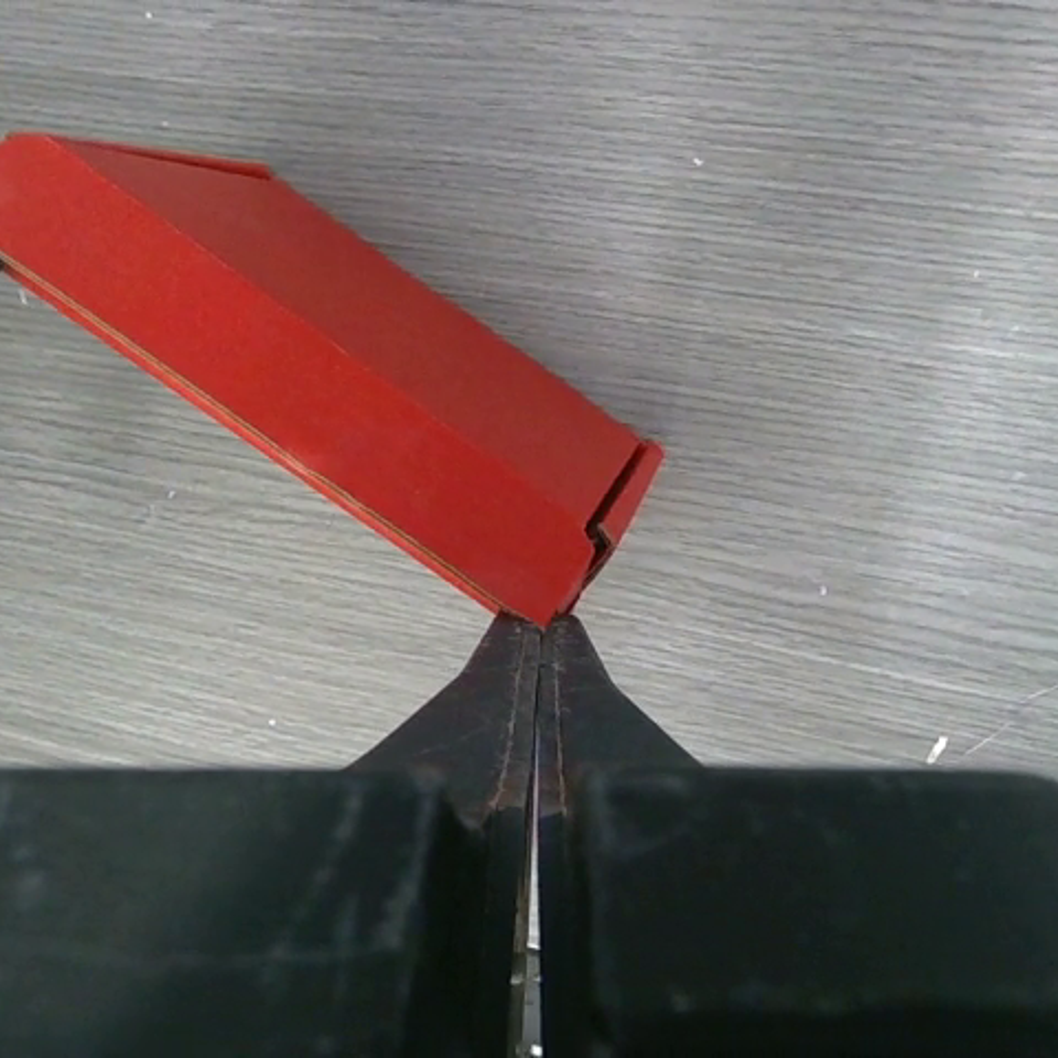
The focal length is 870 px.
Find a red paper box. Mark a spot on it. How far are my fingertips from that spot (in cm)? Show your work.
Where the fingertips would meet: pixel (538, 632), depth ≈ 14.9 cm
Red paper box: pixel (186, 258), depth ≈ 14.8 cm
Forward = object depth - fingertip depth = 14.8 - 14.9 = -0.1 cm
Right of the fingertips ≈ -6.1 cm
Down from the fingertips ≈ -6.4 cm
Total distance = sqrt(forward^2 + right^2 + down^2) = sqrt((-0.1)^2 + (-6.1)^2 + (-6.4)^2) = 8.8 cm
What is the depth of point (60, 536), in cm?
26.4
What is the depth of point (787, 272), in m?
0.21
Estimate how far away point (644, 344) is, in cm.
21.7
